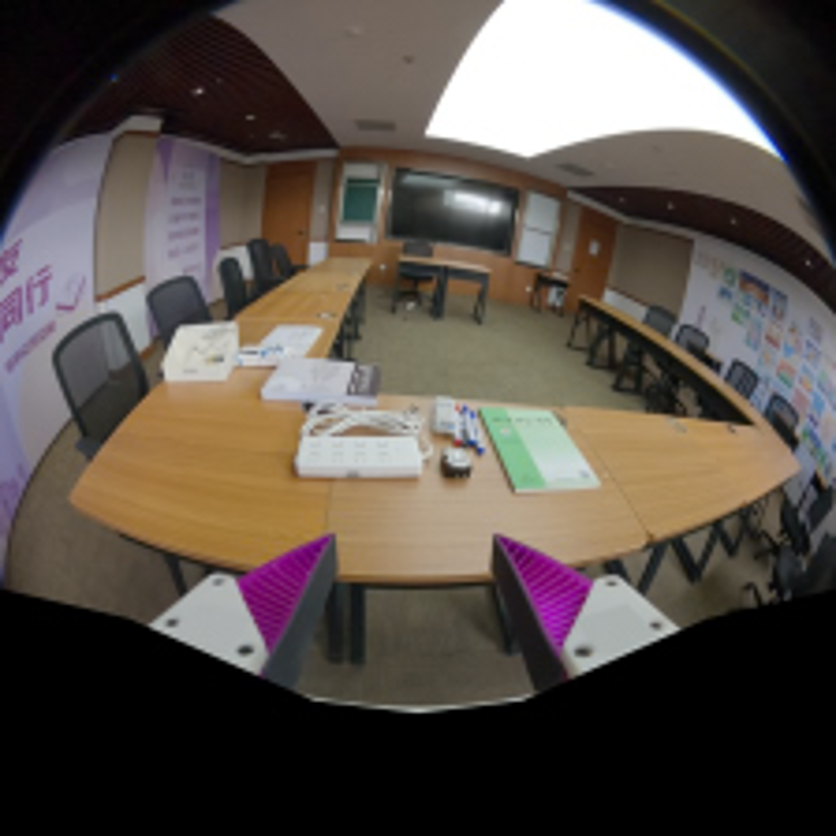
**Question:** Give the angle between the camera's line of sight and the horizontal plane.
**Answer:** about 33°

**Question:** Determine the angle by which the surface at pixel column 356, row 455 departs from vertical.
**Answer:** about 89°

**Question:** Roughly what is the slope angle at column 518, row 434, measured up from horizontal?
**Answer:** about 1°

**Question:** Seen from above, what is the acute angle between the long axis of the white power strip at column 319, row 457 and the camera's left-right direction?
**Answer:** about 9°

